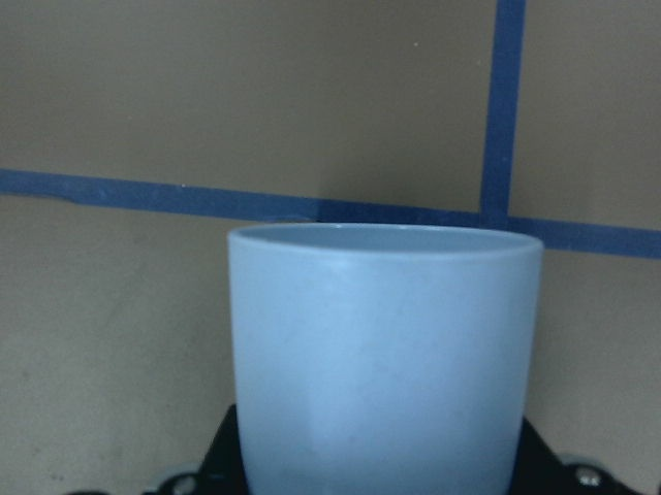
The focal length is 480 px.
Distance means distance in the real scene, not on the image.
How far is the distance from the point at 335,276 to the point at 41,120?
0.14 m

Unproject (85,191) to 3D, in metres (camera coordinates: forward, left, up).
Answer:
(0.170, 0.088, 0.021)

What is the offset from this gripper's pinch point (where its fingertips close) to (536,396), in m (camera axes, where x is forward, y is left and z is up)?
(0.009, -0.060, 0.006)

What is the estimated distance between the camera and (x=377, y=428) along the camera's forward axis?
0.10 meters

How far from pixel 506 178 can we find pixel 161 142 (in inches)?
4.81

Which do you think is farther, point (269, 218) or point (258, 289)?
point (269, 218)

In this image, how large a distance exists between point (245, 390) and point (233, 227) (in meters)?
0.07

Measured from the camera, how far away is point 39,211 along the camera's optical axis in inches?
6.71

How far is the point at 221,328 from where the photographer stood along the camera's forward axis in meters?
0.17

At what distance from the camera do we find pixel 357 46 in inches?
6.62

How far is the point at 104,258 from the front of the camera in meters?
0.17

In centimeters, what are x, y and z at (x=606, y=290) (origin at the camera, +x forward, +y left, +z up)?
(16.8, -9.7, -1.4)

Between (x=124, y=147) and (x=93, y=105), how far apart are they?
1.9cm

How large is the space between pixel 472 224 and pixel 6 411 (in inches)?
7.08

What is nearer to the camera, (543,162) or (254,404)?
(254,404)

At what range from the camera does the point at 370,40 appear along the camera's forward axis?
168mm

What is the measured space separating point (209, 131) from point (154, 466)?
121 mm

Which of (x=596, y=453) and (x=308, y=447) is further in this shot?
(x=596, y=453)

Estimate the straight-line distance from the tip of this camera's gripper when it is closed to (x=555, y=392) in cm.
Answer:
6.8

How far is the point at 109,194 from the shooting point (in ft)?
0.56

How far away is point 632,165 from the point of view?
0.17 metres

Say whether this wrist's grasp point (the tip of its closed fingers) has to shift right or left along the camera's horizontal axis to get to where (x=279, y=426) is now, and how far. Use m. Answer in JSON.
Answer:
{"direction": "left", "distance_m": 0.024}

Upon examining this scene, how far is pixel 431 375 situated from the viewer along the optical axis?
10.0 cm

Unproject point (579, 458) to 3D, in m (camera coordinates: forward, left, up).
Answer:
(0.165, -0.086, -0.072)

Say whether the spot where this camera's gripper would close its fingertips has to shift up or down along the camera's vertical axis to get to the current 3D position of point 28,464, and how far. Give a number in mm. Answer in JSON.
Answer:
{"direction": "down", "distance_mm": 20}
